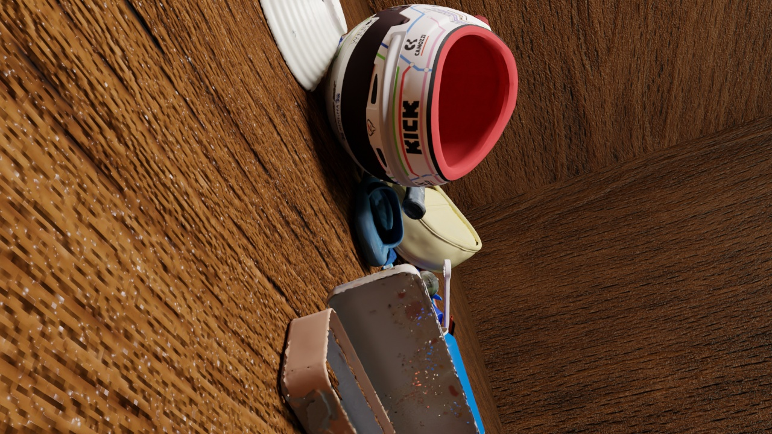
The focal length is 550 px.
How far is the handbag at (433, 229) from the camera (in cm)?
96.8
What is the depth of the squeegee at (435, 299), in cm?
88.3
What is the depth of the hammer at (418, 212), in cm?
111.0
